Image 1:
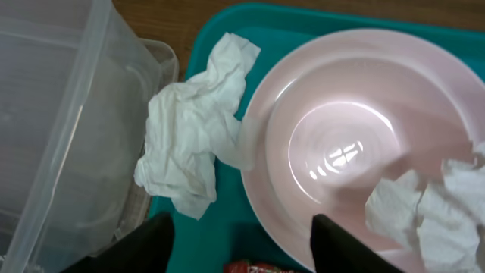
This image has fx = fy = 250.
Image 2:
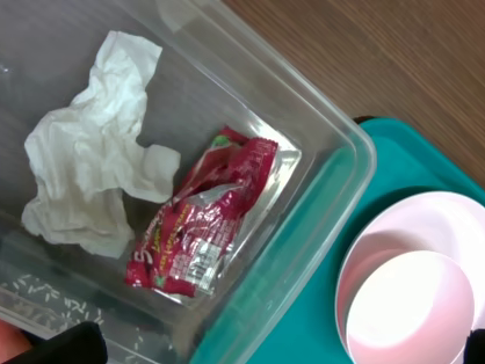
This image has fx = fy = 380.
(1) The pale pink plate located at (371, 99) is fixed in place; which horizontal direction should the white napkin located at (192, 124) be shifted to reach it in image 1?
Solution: Right.
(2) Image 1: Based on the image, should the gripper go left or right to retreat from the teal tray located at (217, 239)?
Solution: Right.
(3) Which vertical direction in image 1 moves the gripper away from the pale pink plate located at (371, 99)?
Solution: Down.
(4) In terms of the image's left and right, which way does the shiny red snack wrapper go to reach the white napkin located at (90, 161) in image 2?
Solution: Left.
